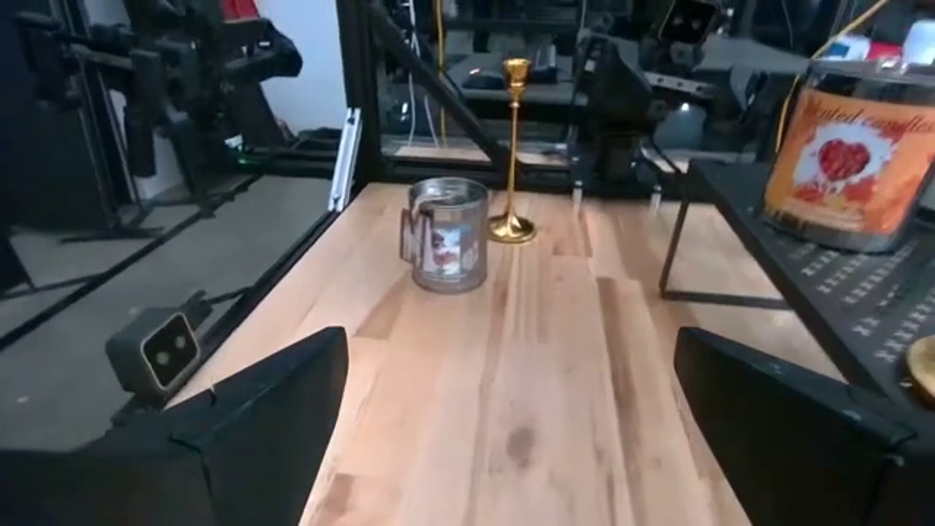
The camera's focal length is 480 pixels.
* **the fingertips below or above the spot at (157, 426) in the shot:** Above.
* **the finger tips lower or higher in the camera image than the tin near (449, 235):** Lower.
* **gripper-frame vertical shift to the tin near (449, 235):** Down: 2.8 in.
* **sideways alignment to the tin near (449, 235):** Left: 1.4 in.
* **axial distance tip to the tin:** 12.4 in.
